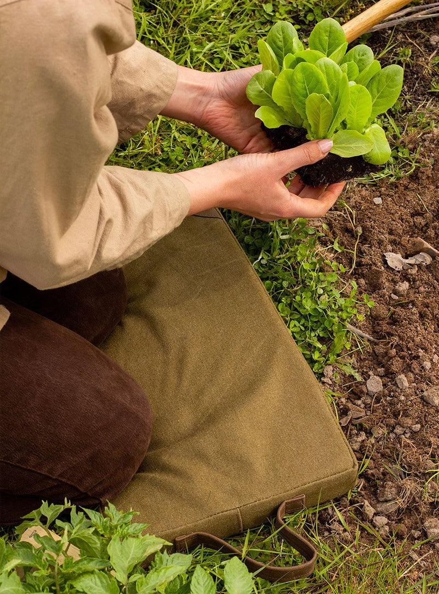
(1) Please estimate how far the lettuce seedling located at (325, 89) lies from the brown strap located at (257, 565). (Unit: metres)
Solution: Approximately 0.528 metres.
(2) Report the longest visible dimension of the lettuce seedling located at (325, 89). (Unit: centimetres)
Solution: It measures roughly 19.6 centimetres.
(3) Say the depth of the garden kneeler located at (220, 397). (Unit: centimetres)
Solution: 101.4 centimetres from the camera.
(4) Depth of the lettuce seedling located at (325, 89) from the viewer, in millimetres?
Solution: 944 millimetres or so.
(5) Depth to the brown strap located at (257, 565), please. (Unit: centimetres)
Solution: Roughly 95.0 centimetres.
